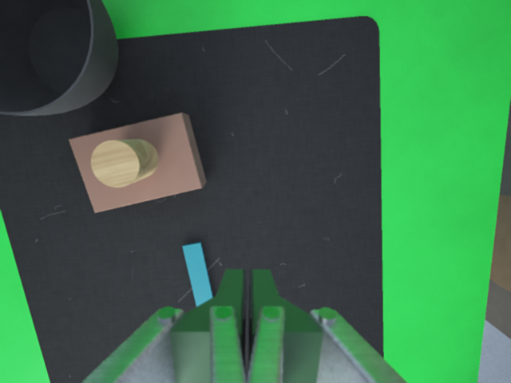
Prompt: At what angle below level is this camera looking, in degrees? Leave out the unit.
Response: 79

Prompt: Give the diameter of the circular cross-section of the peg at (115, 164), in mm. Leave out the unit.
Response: 26

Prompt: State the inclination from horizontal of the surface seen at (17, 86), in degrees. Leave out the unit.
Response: 69

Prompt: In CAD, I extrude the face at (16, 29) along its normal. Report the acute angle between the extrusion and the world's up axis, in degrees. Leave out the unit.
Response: 62

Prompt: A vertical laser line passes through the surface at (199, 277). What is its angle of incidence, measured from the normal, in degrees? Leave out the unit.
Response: 0

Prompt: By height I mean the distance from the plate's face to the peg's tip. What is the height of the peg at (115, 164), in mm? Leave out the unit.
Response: 37

